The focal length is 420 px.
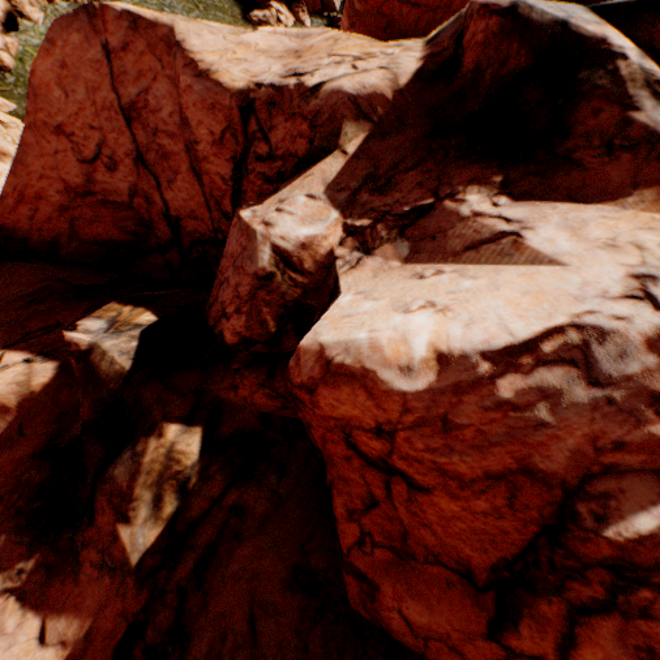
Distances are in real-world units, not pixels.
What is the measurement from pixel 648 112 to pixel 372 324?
9121mm

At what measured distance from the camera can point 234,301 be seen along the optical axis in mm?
11457

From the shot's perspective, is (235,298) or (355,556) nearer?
(355,556)

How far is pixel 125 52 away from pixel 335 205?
540 inches

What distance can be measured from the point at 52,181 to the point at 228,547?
19859mm

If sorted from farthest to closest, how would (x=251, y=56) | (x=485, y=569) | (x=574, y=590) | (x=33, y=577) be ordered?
1. (x=251, y=56)
2. (x=33, y=577)
3. (x=485, y=569)
4. (x=574, y=590)

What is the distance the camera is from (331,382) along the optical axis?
731 cm

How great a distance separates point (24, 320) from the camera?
1645cm

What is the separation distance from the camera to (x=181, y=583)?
30.0ft

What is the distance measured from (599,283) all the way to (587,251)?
1.25 meters

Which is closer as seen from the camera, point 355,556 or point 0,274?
point 355,556

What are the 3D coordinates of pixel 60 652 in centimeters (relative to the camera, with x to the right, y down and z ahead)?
(-565, 681, 923)

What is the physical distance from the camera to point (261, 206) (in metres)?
12.9

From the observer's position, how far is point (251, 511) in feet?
33.0

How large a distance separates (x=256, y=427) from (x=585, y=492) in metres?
7.77

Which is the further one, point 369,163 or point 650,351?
point 369,163

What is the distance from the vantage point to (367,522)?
8526mm

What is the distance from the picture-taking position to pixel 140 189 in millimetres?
19880

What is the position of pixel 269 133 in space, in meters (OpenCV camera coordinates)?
(-2.13, -7.05, 15.09)

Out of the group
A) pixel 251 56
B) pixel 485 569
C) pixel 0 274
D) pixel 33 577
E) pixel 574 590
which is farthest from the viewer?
pixel 0 274

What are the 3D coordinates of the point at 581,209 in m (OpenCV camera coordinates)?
(6.00, -2.88, 9.58)

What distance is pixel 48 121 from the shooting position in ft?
66.2

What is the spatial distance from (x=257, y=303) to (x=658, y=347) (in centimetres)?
859
